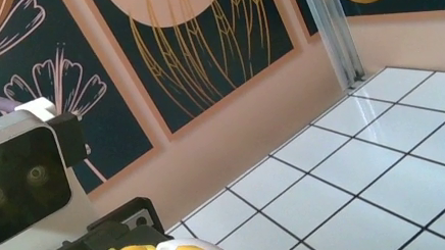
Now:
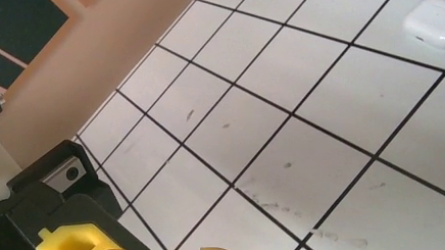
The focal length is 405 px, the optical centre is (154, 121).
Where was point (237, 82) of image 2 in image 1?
[305, 240]
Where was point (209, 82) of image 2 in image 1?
[277, 234]
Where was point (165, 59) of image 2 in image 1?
[233, 204]
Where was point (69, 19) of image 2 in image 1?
[153, 149]
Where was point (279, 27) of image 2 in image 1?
[350, 197]
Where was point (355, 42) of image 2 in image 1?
[429, 227]
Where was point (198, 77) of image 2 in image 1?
[266, 227]
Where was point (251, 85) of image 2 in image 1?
[320, 246]
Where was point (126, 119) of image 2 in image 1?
out of view
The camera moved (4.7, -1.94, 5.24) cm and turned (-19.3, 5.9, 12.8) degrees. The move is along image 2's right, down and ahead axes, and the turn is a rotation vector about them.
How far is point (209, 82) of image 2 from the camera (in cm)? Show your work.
Same point in image 1: (277, 234)
Lens distortion: small
Corrected for the turn = (277, 234) rotated by (19.3, -5.9, -12.8) degrees = (236, 71)
Shift in x = 236 - 209 = 27 px
Pixels from centre = 236 - 154 = 82 px
Depth = (focal length * move right - pixels from centre * move ahead) / shift = (405 * 4.7 - 82 * 5.24) / 27 = (1903.5 - 429.68) / 27 = 1473.82 / 27 = 54.6 cm
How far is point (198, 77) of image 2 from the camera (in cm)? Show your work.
Same point in image 1: (266, 227)
Lens distortion: small
Corrected for the turn = (266, 227) rotated by (19.3, -5.9, -12.8) degrees = (225, 67)
Shift in x = 225 - 198 = 27 px
Pixels from centre = 225 - 154 = 71 px
Depth = (focal length * move right - pixels from centre * move ahead) / shift = (405 * 4.7 - 71 * 5.24) / 27 = (1903.5 - 372.04) / 27 = 1531.46 / 27 = 56.7 cm
